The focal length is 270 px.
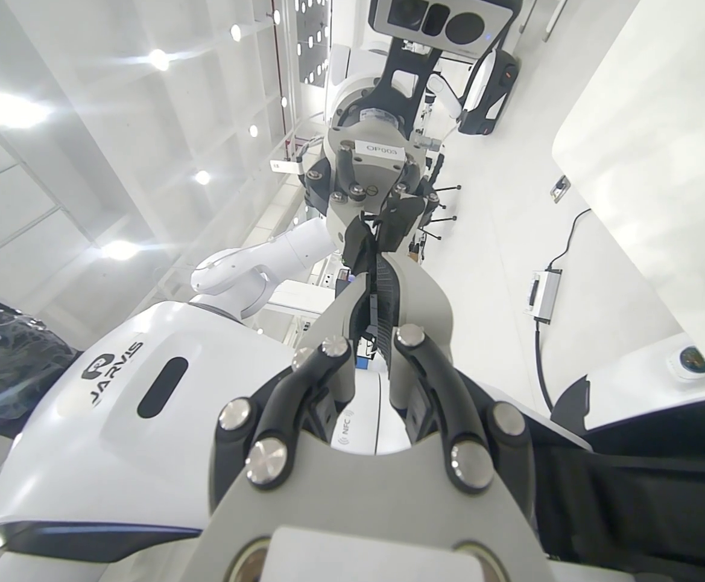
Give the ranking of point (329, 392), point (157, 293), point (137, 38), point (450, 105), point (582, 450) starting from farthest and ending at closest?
point (157, 293) > point (137, 38) > point (450, 105) > point (582, 450) > point (329, 392)

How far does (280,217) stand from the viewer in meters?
7.154

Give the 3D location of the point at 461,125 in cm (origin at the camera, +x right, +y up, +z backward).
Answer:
(106.9, 161.6, -242.7)

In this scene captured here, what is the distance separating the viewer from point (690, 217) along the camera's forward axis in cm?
24.1

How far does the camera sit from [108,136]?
3872mm

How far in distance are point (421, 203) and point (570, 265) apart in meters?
1.490

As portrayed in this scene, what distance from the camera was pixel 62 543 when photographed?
0.979ft

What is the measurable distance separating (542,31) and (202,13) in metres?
5.484

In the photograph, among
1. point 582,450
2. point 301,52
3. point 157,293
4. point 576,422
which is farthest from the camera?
point 301,52

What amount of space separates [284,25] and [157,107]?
3.958 m

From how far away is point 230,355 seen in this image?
39.5 centimetres

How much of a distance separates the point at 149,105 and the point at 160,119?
0.219m

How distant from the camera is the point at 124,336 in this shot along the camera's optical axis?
1.220 ft

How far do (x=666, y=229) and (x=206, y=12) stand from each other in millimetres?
6951

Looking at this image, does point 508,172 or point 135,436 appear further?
point 508,172

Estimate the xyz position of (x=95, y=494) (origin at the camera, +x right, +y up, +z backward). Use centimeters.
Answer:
(-24.6, -19.5, -29.6)

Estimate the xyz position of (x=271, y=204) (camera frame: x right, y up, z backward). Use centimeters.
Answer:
(-220.5, 240.0, -742.6)

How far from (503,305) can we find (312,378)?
198.4cm

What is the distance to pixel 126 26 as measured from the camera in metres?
3.622

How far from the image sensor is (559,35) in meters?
1.629

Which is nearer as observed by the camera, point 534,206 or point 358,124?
point 358,124

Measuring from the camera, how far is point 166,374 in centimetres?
34.8

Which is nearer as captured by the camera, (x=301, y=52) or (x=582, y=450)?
(x=582, y=450)
